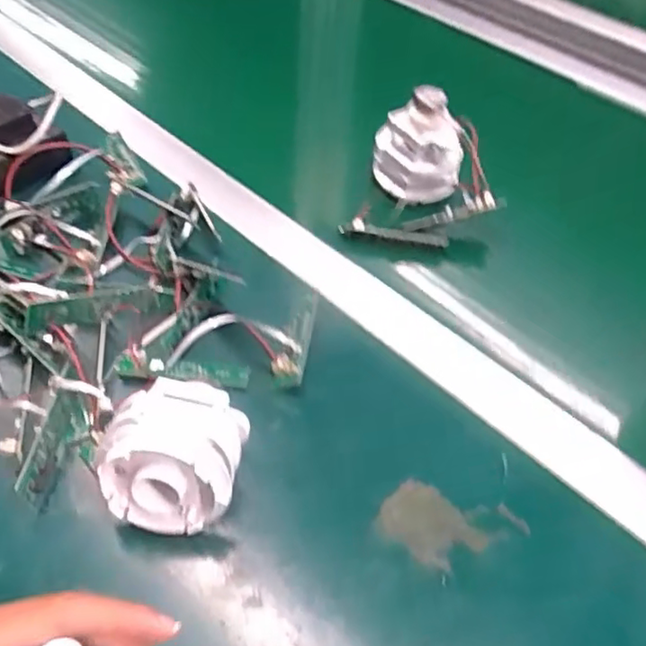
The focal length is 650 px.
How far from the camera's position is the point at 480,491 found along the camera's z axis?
0.37 metres

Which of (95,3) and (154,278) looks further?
(95,3)

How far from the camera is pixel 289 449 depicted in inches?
15.69

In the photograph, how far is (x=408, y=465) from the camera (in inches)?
15.00

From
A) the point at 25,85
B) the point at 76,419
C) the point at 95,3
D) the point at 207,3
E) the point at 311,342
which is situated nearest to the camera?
the point at 76,419

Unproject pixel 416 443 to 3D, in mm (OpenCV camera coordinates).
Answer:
(56, 72, 389)

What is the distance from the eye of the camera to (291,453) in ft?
1.30

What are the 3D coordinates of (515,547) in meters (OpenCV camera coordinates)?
(0.105, 0.123, 0.353)

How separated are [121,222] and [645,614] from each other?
44.1 centimetres

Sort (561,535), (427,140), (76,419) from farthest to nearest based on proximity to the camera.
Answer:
(427,140), (76,419), (561,535)

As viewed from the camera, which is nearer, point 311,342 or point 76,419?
point 76,419

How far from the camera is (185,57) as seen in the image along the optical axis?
1405 mm

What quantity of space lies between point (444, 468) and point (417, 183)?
0.24m

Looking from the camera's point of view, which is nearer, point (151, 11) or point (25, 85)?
point (25, 85)

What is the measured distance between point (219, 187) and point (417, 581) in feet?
1.19

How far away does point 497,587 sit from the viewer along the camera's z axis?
0.34 m

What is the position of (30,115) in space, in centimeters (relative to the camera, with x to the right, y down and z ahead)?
(-24.0, -17.0, 52.9)

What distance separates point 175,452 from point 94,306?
0.15 meters

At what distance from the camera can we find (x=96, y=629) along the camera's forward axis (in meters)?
0.26

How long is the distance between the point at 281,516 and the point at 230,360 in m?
0.11

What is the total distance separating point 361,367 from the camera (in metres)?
0.42

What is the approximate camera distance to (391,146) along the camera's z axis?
54.3 cm

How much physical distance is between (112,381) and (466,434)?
0.23m
